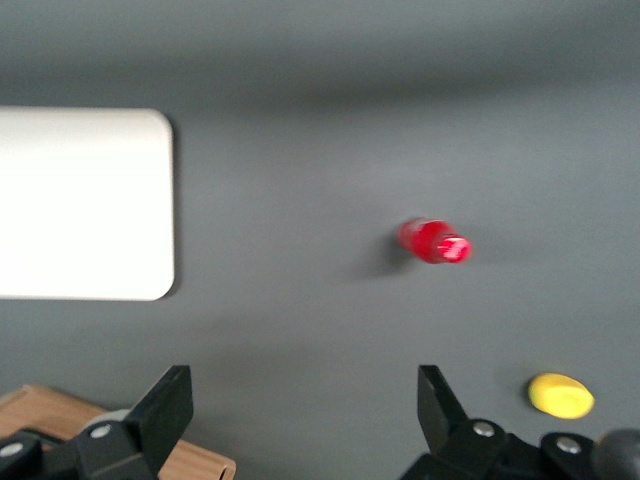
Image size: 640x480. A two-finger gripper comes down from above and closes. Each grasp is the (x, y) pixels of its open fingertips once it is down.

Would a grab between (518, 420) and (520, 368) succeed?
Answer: No

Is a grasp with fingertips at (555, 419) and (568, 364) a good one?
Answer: Yes

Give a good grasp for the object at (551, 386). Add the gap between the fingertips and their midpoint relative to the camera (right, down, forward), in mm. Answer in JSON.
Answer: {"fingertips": [[556, 419], [557, 363]], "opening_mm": 89, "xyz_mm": [356, 232, 585]}

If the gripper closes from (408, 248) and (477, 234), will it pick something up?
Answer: Yes

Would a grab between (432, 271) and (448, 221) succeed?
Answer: Yes

